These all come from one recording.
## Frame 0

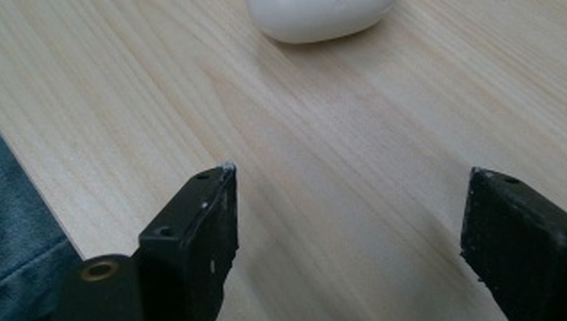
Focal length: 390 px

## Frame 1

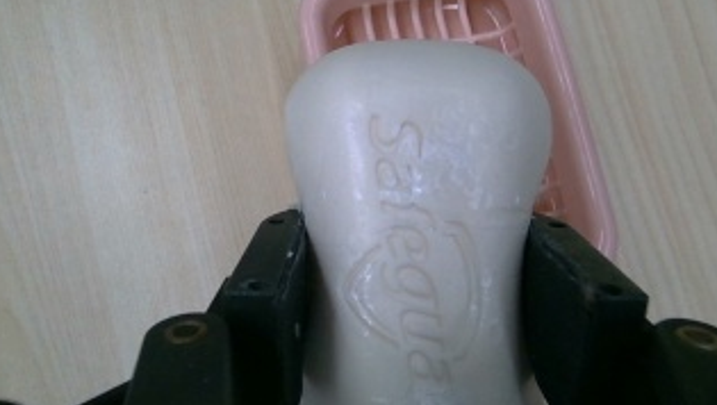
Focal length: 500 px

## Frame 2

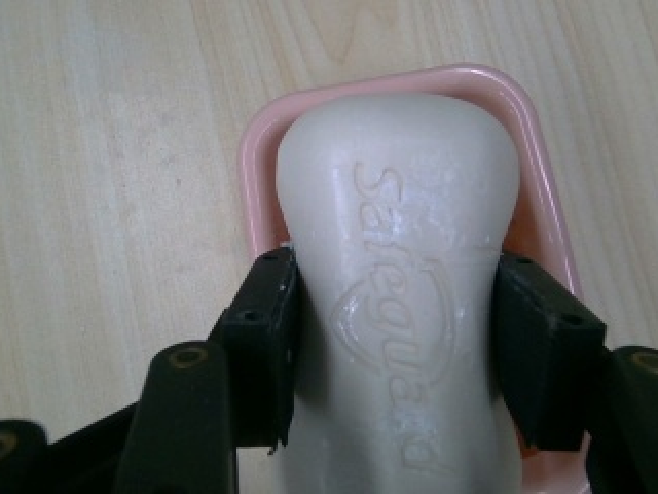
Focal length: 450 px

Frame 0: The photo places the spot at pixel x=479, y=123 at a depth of 12.8 cm.
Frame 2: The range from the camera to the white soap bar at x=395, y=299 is 7.1 cm.
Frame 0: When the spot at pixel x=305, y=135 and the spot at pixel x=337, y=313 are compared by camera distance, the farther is the spot at pixel x=305, y=135.
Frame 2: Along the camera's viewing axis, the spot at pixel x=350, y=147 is 7.5 cm out.
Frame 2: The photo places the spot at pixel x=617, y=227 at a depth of 14.9 cm.
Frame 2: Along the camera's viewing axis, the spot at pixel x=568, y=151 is 15.3 cm out.
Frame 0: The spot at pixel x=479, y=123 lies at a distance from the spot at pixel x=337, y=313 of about 7.9 cm.
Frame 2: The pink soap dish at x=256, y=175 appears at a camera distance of 12.3 cm.
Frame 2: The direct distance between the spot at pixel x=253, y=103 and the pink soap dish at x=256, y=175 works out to 5.0 cm.
